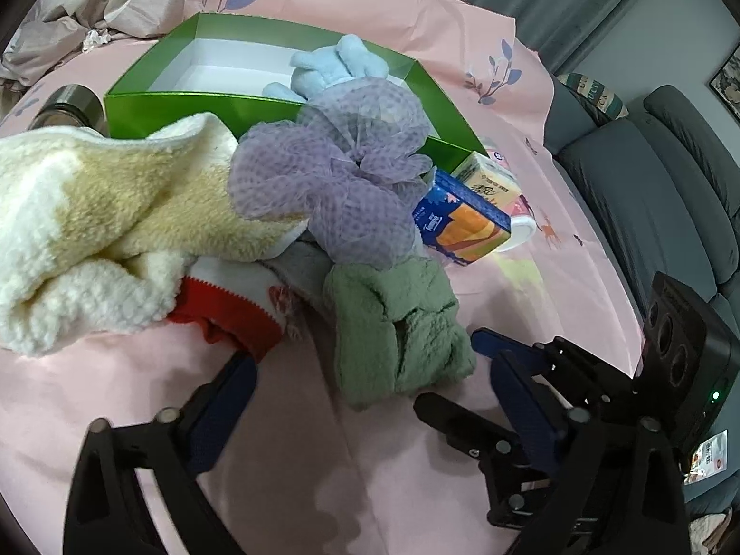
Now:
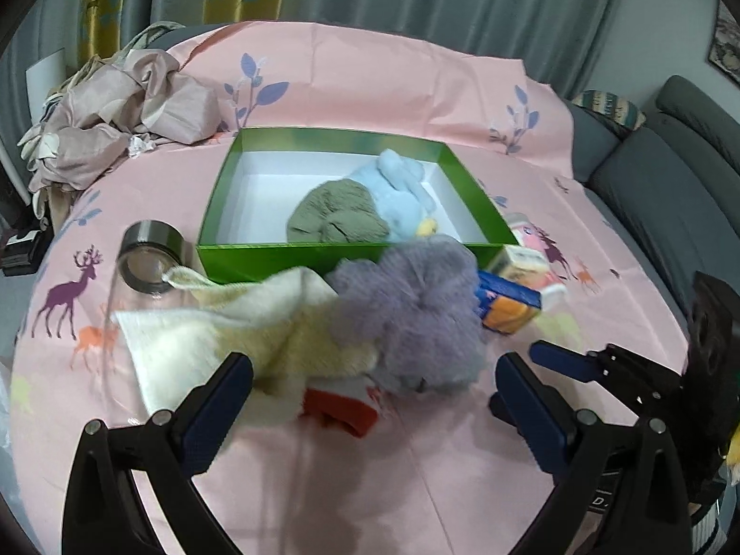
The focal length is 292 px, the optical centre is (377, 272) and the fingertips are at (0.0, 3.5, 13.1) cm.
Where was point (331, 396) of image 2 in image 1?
[215, 289]
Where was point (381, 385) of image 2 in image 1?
[291, 287]
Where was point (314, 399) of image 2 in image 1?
[192, 291]
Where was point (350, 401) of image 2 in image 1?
[239, 300]
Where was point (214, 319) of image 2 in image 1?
[76, 143]
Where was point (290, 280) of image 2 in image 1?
[186, 119]
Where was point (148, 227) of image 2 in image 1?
[72, 90]
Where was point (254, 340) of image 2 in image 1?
[116, 174]
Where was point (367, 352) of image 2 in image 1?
[271, 225]
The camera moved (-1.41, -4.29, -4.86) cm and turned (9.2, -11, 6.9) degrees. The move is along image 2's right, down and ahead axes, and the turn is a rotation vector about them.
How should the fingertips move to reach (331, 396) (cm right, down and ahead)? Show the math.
Same point in image 1: (215, 289)
Lens distortion: too large to triangulate
Depth ≈ 16.3 cm
Right of the camera ≈ -2.8 cm
Down from the camera ≈ 7.5 cm
From the fingertips = (right, down, depth) − fingertips = (-2.8, 7.5, 16.3) − (0.0, 3.5, 13.1) = (-2.8, 4.0, 3.2) cm
Is that point where the fingertips would close? no
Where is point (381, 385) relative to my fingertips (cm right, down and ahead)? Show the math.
Same point in image 1: (291, 287)
Lens distortion: too large to triangulate
Depth ≈ 17.2 cm
Right of the camera ≈ 0.2 cm
Down from the camera ≈ 7.1 cm
From the fingertips = (right, down, depth) − fingertips = (0.2, 7.1, 17.2) − (0.0, 3.5, 13.1) = (0.2, 3.6, 4.1) cm
Is that point where the fingertips would close? no
